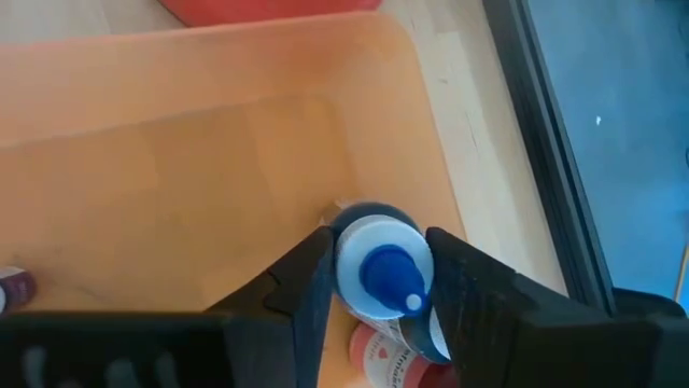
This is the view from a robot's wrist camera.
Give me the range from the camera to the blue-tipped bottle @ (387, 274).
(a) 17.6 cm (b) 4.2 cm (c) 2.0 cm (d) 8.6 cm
d
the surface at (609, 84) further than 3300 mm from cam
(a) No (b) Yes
a
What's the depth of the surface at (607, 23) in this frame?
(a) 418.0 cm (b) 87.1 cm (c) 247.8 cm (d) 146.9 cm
d
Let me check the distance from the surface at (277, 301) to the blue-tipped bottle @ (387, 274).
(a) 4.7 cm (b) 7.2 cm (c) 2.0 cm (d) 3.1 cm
d
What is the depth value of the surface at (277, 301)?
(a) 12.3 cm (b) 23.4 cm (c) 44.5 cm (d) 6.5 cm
d
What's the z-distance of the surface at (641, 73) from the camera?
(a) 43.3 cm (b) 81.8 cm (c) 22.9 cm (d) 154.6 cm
d
